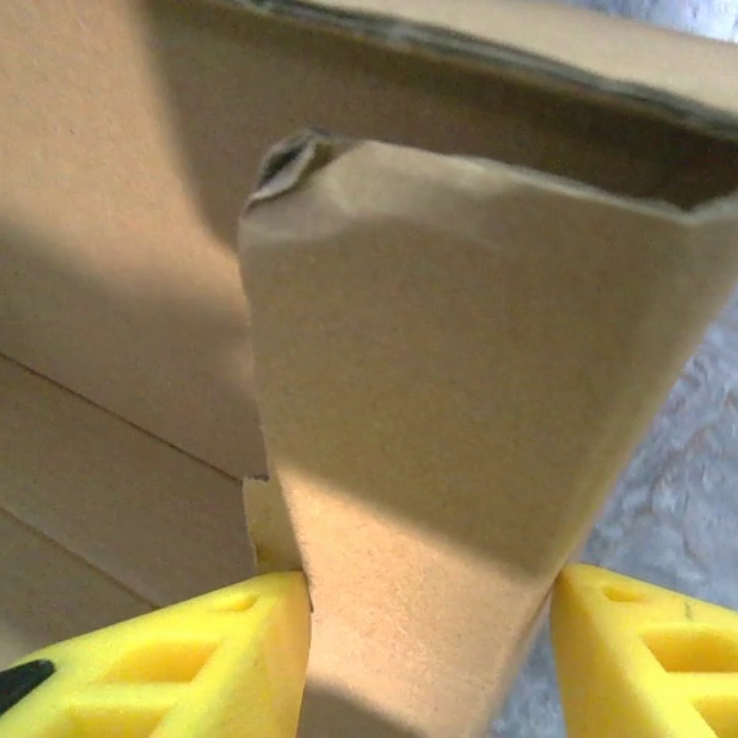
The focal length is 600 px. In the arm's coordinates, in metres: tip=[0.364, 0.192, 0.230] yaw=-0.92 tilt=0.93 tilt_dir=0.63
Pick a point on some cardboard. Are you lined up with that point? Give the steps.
Cardboard: at (475, 326)
Spot straight below the gripper: (428, 597)
Error right in the picture: about 0.003 m
Error up in the picture: about 0.017 m
Picture right, in the arm's axes = (cos(yaw), sin(yaw)) = (cos(-0.92), sin(-0.92)) = (0.606, -0.796)
Picture up, in the arm's axes = (-sin(yaw), cos(yaw)) = (0.796, 0.606)
Move = error right * picture right + error up * picture up = 0.003 * (0.606, -0.796) + 0.017 * (0.796, 0.606) = (0.015, 0.008) m
New position = tip + move = (0.364, 0.192) + (0.015, 0.008) = (0.379, 0.200) m
Length of the move = sqrt(0.015^2 + 0.008^2) = 0.017 m
Lined up (within 0.02 m)? 0.017 < 0.02, so yes
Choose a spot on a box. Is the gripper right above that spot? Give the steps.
Box: at (103, 131)
Spot straight below the gripper: (428, 597)
Error right in the picture: about -0.060 m
Error up in the picture: about 0.080 m
Picture right, in the arm's axes = (cos(yaw), sin(yaw)) = (cos(-0.92), sin(-0.92)) = (0.606, -0.796)
Picture up, in the arm's axes = (-sin(yaw), cos(yaw)) = (0.796, 0.606)
Move = error right * picture right + error up * picture up = -0.060 * (0.606, -0.796) + 0.080 * (0.796, 0.606) = (0.027, 0.096) m
New position = tip + move = (0.364, 0.192) + (0.027, 0.096) = (0.391, 0.288) m
Length of the move = sqrt(0.027^2 + 0.096^2) = 0.100 m
Lined up (within 0.02 m)? 0.100 >= 0.02, so no
